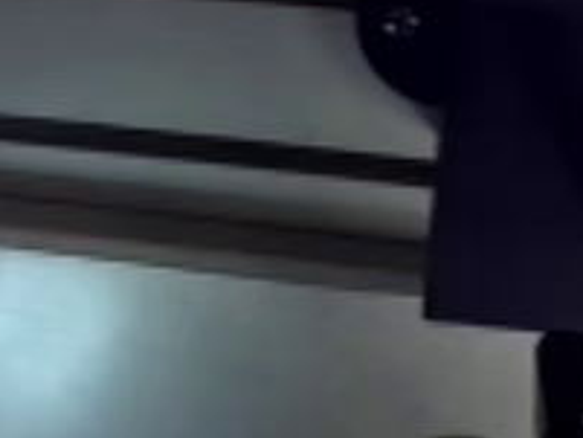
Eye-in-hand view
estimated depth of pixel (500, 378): 32 cm
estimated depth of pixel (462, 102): 20 cm
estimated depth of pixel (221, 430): 35 cm
